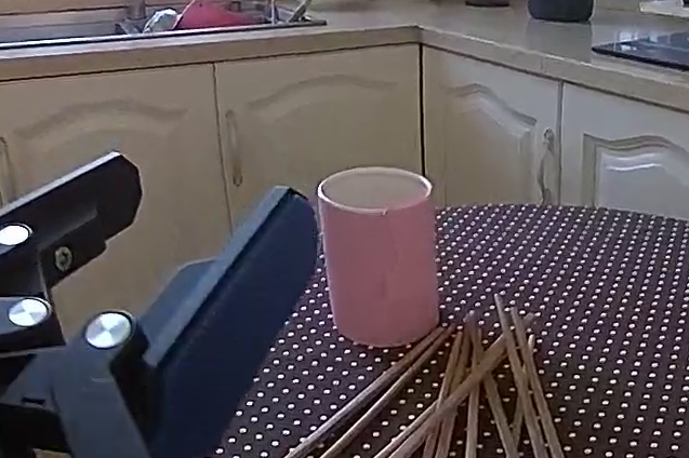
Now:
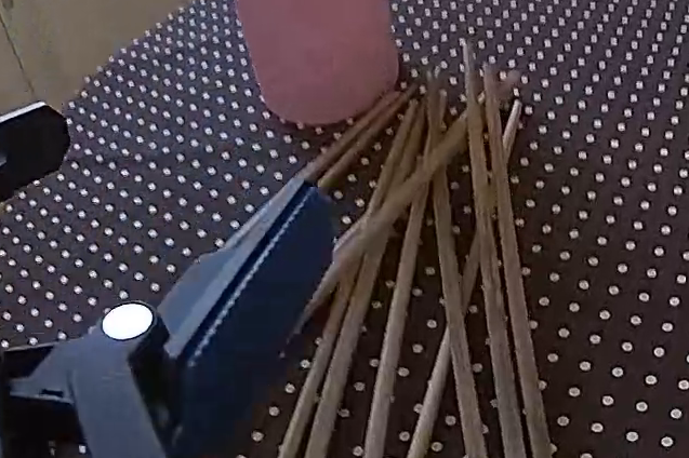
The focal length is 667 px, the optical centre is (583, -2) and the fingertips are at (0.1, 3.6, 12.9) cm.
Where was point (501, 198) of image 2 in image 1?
[534, 383]
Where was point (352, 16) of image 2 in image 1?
[416, 274]
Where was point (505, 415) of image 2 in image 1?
out of view
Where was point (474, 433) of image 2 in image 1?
out of view
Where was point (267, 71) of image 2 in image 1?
[347, 308]
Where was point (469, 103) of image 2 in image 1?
[504, 330]
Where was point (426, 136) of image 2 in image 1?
[472, 354]
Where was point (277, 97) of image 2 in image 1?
[353, 327]
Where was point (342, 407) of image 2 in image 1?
out of view
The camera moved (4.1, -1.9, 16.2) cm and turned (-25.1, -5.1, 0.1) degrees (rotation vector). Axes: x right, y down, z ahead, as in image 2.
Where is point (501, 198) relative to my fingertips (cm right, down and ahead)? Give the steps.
In image 1: (534, 383)
Lens distortion: too large to triangulate
Depth ≈ 29.0 cm
Right of the camera ≈ -3.7 cm
Down from the camera ≈ 9.1 cm
Offset = (right, down, depth) - fingertips = (-3.7, 9.1, 29.0) - (0.1, 3.6, 12.9) = (-3.8, 5.5, 16.1) cm
Between the fingers? no
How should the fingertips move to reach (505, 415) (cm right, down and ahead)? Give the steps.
In image 1: out of view, so can't triangulate
Depth ≈ 19.8 cm
Right of the camera ≈ -2.7 cm
Down from the camera ≈ 14.6 cm
Offset = (right, down, depth) - fingertips = (-2.7, 14.6, 19.8) - (0.1, 3.6, 12.9) = (-2.8, 11.0, 6.9) cm
Between the fingers? no
